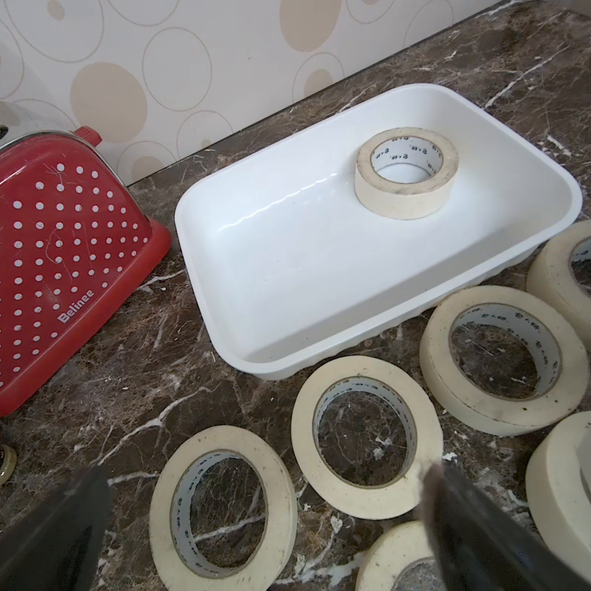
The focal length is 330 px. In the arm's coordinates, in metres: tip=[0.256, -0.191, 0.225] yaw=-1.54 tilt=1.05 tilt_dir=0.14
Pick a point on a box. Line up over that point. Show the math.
Box: pixel (281, 266)
Where the gripper would land: (318, 508)
Gap right in the image ≈ -0.022 m
Gap up in the image ≈ 0.232 m
Image right, in the arm's axes = (cos(yaw), sin(yaw)) = (cos(-1.54), sin(-1.54)) = (0.031, -1.000)
Image up, in the arm's axes = (-sin(yaw), cos(yaw)) = (1.000, 0.031)
Move = gap right × image right + gap up × image up = -0.022 × (0.031, -1.000) + 0.232 × (1.000, 0.031) = (0.231, 0.029) m
Target = tip + move = (0.256, -0.191) + (0.231, 0.029) = (0.487, -0.162) m
Length of the move = √(0.231² + 0.029²) = 0.233 m
Lined up before the move (within 0.02 m)? 0.233 ≥ 0.02, so no
